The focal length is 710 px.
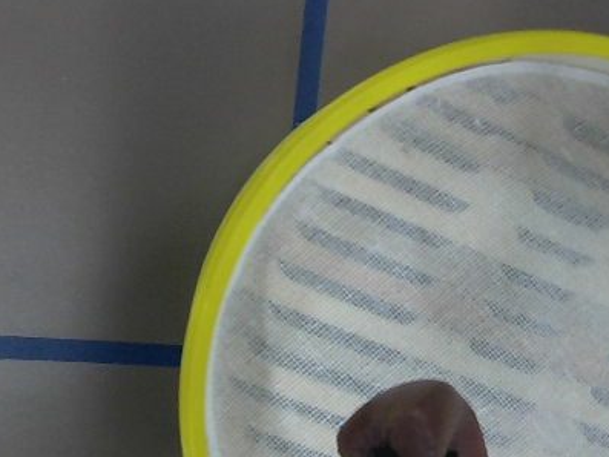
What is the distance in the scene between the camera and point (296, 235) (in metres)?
0.231

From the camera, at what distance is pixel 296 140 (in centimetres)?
19.7

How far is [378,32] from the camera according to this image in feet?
1.042

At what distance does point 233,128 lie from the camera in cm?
31.6

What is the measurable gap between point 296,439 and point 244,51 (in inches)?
6.61

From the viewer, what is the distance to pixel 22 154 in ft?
1.016

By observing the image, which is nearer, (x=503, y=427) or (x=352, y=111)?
(x=352, y=111)

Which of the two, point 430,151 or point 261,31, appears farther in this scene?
point 261,31

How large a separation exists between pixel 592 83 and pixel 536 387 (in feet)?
0.349

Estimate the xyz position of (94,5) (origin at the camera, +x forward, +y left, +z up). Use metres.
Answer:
(0.307, 0.088, 0.094)

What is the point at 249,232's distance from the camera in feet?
0.646

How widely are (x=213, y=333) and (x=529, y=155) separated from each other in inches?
4.77

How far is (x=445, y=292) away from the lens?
0.786ft

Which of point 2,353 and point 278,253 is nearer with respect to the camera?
point 278,253

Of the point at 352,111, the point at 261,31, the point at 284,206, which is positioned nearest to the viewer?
the point at 352,111

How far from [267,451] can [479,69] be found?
0.143 meters

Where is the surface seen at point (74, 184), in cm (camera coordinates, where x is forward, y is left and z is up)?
(31.2, 9.8, 1.9)

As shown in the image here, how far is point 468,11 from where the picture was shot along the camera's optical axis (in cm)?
32.0

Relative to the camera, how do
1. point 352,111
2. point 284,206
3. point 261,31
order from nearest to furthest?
point 352,111, point 284,206, point 261,31

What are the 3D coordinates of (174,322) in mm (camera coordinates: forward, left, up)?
(321, 58, -42)

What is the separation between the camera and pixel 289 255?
0.232 metres

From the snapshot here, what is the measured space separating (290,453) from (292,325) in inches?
1.70

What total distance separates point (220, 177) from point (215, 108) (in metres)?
0.030
